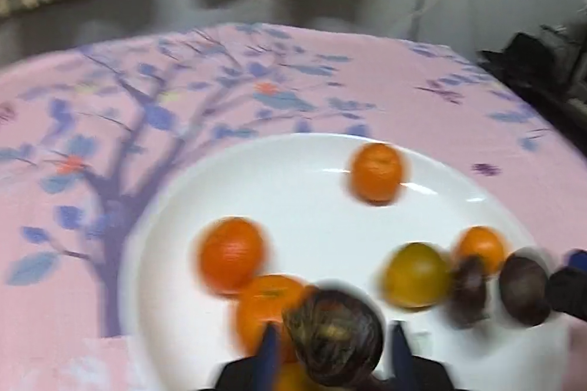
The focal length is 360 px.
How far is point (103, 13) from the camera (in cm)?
67.0
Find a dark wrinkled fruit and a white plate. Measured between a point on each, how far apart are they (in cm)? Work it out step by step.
Dark wrinkled fruit: pixel (336, 333), depth ≈ 10.7 cm
White plate: pixel (286, 181), depth ≈ 26.1 cm
Offset in the image plane ≈ 8.0 cm
Depth offset = 26.1 - 10.7 = 15.4 cm
Distance = √(offset in the image plane² + depth offset²) = √(8.0² + 15.4²) = 17.4 cm
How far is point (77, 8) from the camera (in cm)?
62.1
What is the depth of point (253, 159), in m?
0.252
